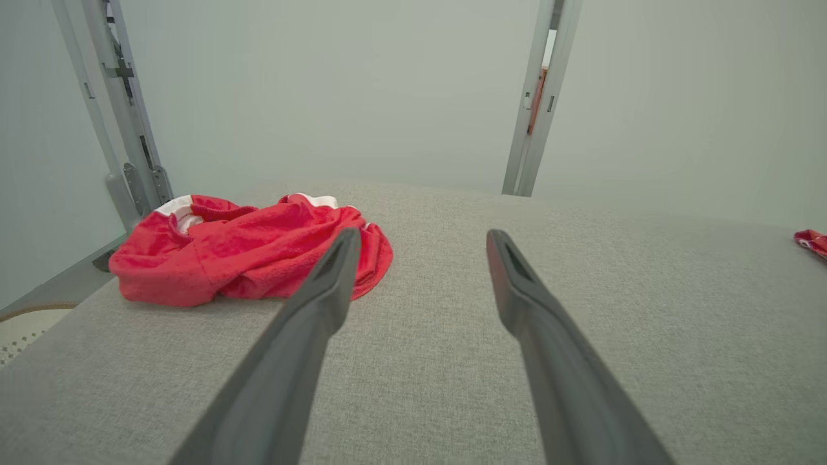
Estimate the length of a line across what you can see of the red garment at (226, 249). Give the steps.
Actual size ~ 26.2 cm
Edge pixels: (114, 254), (388, 242)
Apparent size = sqrt((388 - 114)**2 + (254 - 242)**2) = 274 px
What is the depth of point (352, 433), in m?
0.194
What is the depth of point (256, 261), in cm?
25.6
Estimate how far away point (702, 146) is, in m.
0.744
